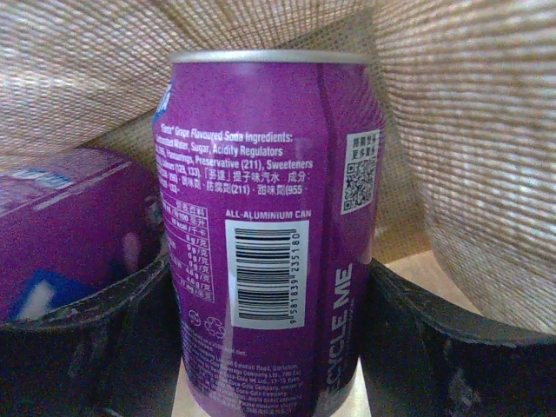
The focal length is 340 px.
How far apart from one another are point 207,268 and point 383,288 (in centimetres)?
5.0

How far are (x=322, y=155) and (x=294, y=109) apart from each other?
1.1cm

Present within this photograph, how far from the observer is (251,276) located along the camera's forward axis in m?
0.080

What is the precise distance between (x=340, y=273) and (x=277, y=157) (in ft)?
0.116

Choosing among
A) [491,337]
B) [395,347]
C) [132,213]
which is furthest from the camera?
[132,213]

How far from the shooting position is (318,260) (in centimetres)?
8.0

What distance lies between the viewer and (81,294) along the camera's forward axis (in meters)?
0.091

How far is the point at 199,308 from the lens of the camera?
9.0cm

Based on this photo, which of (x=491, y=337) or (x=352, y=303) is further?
(x=352, y=303)

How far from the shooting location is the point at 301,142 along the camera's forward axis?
6.9 centimetres

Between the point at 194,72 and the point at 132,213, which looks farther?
the point at 132,213

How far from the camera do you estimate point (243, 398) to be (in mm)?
94

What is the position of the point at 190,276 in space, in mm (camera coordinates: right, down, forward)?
(-22, 17, 88)

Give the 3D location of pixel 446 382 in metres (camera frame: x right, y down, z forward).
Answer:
(0.033, 0.033, 0.065)

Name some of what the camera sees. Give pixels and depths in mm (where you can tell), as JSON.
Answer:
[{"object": "woven wall", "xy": [469, 130]}, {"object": "purple grape soda can", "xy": [270, 218], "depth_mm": 74}]

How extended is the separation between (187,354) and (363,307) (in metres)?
0.056

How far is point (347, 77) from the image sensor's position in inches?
2.87

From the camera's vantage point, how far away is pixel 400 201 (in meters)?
0.151
